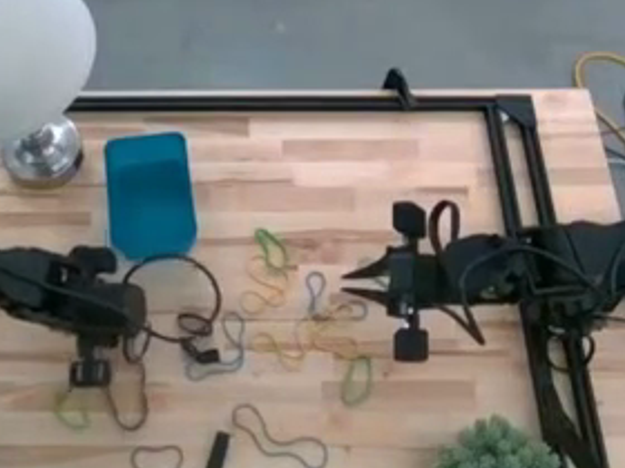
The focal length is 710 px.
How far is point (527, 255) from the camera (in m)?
0.75
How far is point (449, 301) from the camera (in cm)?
80.5
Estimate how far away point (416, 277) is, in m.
0.77
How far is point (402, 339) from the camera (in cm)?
80.7
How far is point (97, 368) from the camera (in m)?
0.91
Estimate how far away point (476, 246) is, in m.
0.72
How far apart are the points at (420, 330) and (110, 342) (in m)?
0.40
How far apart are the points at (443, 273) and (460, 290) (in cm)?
2.7
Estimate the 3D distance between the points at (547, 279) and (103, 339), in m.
0.54
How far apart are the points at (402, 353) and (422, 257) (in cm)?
11.3
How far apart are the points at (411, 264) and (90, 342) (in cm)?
42.6
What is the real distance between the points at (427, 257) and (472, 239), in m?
0.07
